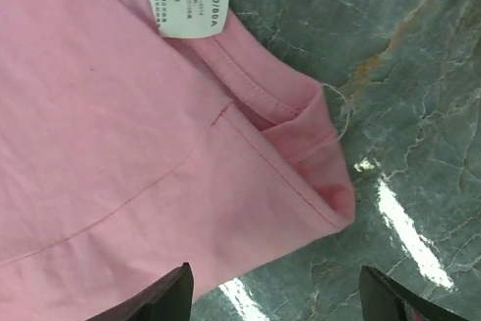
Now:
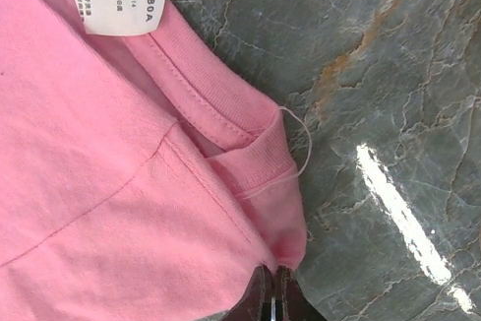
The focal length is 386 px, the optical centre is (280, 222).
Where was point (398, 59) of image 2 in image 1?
[419, 59]
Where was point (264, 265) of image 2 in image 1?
moved
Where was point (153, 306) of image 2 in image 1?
[209, 269]
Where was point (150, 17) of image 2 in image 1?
[214, 23]
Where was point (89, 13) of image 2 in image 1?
[164, 20]
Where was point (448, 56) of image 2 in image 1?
[458, 56]
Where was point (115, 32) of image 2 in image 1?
[184, 36]
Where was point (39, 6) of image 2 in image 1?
[127, 17]
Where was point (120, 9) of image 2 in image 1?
[190, 17]
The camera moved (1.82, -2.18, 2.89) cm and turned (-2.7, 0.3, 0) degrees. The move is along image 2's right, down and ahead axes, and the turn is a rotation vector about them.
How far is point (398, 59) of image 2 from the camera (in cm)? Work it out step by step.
Same point in image 1: (419, 59)
Lens distortion: small
Without the rotation = (419, 59) rotated by (2.7, -0.3, 0) degrees = (420, 37)
Parallax in x = 420 - 398 = 22 px
Pixels from centre = 420 - 280 = 140 px
Depth = (focal length * move right - pixels from centre * move ahead) / parallax = (386 * 1.82 - 140 * 2.89) / 22 = (702.52 - 404.6) / 22 = 297.92 / 22 = 13.5 cm
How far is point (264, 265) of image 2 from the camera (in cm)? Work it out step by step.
Same point in image 1: it moved, so can't triangulate
Depth ≈ 14.7 cm
